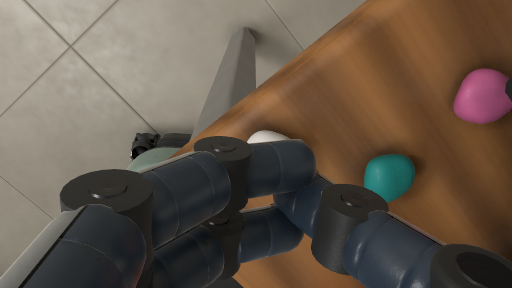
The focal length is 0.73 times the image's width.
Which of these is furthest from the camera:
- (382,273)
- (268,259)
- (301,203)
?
(268,259)

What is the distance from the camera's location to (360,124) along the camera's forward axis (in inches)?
9.86

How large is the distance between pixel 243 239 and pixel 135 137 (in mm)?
1044

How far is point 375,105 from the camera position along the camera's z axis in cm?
24.5

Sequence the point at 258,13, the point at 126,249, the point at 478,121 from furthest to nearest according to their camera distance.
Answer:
the point at 258,13
the point at 478,121
the point at 126,249

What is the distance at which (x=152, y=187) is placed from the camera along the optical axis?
7.8 cm

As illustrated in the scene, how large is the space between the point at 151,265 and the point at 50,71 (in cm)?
117.3

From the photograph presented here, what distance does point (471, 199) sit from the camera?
27.4cm

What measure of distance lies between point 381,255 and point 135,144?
1.030 metres

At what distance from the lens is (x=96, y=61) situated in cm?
107.7

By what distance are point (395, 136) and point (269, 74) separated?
86.5cm

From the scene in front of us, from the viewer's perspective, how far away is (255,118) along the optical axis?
24.9 cm

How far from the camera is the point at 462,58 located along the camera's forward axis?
234 millimetres

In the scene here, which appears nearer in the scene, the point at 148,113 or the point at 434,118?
the point at 434,118

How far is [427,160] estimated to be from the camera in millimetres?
261

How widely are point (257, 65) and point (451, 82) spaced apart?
0.873 m

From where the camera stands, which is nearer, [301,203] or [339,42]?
[301,203]

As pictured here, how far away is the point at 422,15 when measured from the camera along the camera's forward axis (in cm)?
22.3

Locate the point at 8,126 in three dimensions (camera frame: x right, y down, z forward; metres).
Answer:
(-0.758, -0.054, 1.155)

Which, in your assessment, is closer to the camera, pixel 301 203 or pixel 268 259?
pixel 301 203

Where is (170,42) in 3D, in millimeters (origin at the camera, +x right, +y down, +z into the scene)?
(-240, -285, 1057)

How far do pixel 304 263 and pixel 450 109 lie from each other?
15.5cm

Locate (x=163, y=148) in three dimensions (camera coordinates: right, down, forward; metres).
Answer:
(-0.248, 0.012, 1.009)
